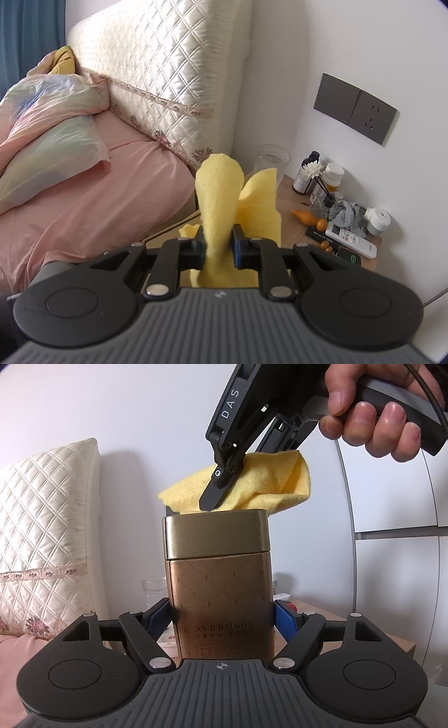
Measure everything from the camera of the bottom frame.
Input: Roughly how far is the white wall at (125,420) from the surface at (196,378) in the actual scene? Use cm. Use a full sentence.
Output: The white wall at (125,420) and the surface at (196,378) sit about 27.7 centimetres from each other.
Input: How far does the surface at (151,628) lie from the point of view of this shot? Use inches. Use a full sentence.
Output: Looking through the camera, the surface at (151,628) is about 3.9 inches away.
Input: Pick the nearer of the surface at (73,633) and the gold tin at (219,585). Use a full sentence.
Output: Comparing how far the surface at (73,633) and the gold tin at (219,585) are from the camera, the nearer is the surface at (73,633).
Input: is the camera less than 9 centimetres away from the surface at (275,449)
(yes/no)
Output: No
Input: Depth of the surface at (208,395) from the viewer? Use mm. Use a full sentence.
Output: The distance between the lens and the surface at (208,395) is 508 millimetres.
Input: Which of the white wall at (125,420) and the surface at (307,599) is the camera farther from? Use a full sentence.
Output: Depth comparison of the white wall at (125,420) and the surface at (307,599): the farther is the surface at (307,599).
